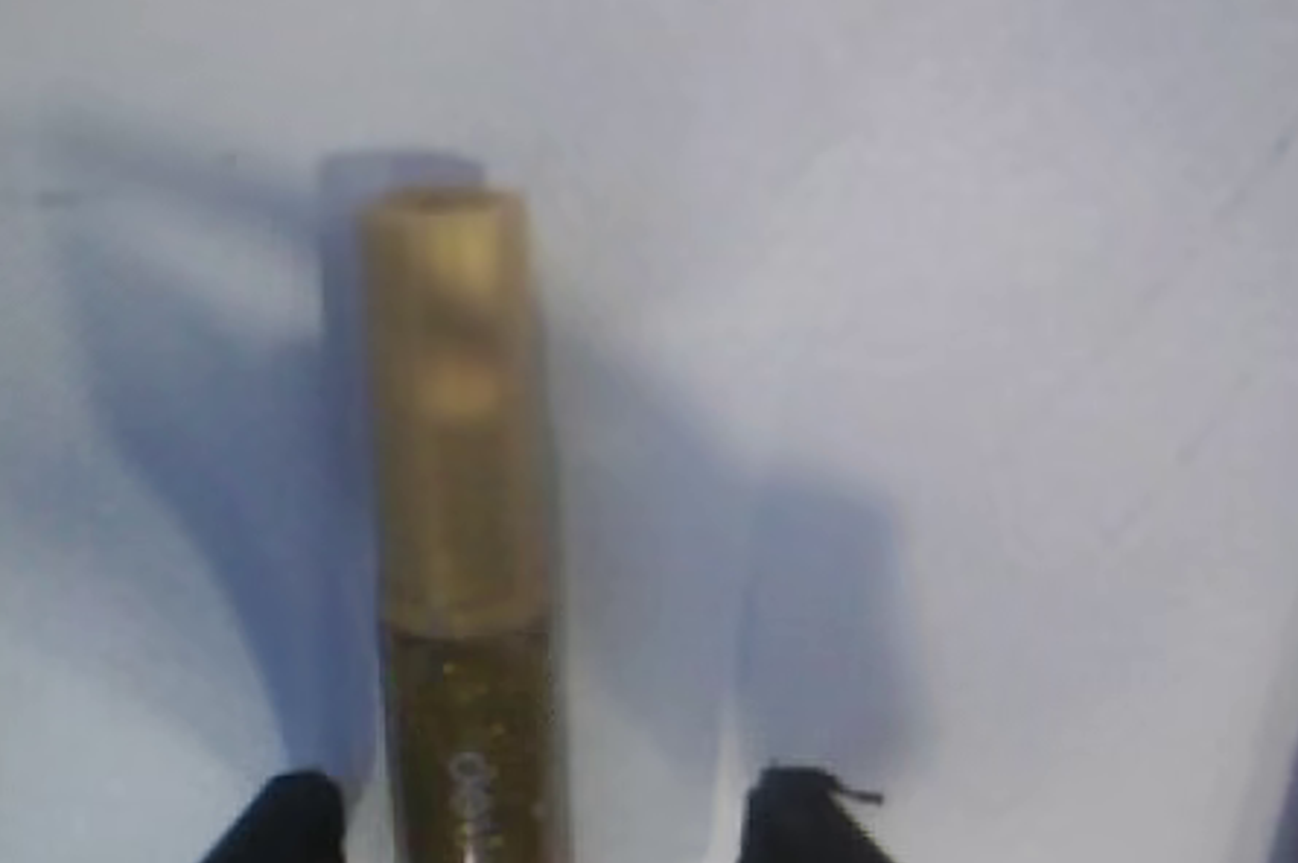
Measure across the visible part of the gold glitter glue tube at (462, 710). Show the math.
True span: about 1.4 cm
Endpoints: (383, 715), (560, 705)
Span in pixels = sqrt((560 - 383)^2 + (715 - 705)^2) = 177 px
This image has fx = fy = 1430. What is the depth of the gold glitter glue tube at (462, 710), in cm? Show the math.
Depth = focal length * true span / span in pixels = 1430 * 1.4 / 177 = 11.3 cm
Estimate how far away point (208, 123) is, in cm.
10.3
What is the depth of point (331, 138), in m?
0.10
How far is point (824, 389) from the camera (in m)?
0.12
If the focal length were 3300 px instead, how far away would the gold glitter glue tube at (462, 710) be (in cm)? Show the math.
Depth = focal length * true span / span in pixels = 3300 * 1.4 / 177 = 26.1 cm
